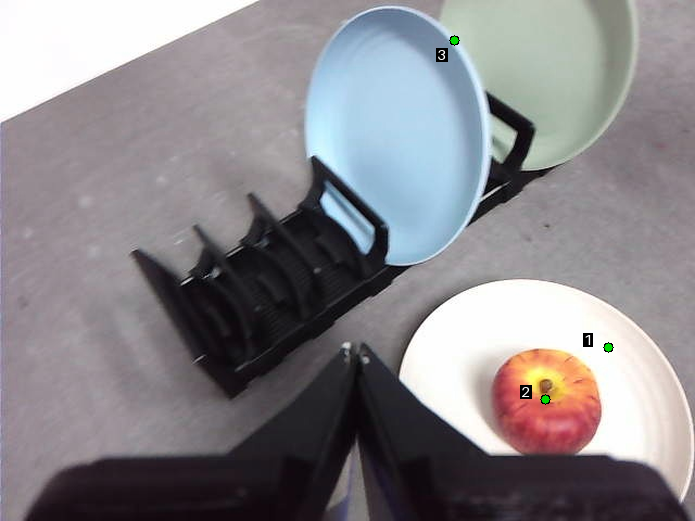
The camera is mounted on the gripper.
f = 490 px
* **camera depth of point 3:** 32.3 centimeters
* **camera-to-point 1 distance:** 38.2 centimeters
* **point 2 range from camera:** 31.4 centimeters
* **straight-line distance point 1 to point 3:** 25.5 centimeters
